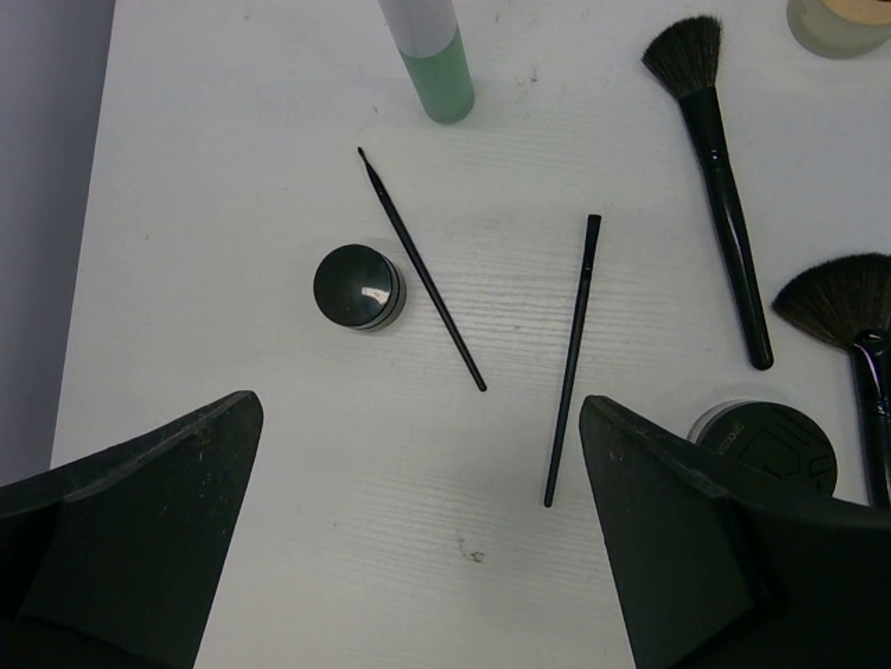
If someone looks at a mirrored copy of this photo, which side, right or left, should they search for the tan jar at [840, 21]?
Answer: Left
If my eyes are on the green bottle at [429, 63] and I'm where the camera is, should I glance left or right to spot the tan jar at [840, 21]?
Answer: Right
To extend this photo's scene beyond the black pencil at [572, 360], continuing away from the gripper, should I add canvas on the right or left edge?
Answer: Right
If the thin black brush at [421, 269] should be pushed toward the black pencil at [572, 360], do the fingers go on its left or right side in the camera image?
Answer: Left
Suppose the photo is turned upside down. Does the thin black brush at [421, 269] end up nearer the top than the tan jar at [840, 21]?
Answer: Yes
